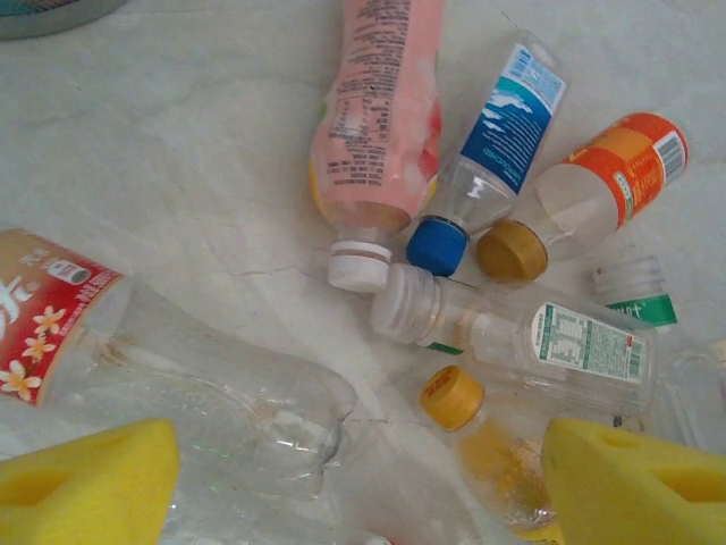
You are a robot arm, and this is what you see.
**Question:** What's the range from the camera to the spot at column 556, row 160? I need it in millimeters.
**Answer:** 328mm

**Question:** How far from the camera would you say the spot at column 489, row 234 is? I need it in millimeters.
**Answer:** 266mm

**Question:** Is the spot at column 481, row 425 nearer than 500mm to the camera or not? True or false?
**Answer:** true

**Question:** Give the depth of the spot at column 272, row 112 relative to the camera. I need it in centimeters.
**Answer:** 26.5cm

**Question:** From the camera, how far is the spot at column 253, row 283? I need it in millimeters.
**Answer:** 244mm

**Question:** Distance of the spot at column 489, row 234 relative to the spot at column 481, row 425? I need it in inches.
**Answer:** 4.3in

